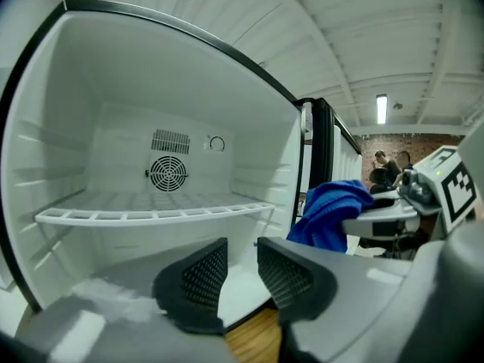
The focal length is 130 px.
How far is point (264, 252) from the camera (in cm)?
9.5
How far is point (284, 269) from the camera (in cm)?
7.2
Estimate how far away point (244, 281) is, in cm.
27.0
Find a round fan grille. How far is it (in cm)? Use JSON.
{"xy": [169, 174], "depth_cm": 27.3}
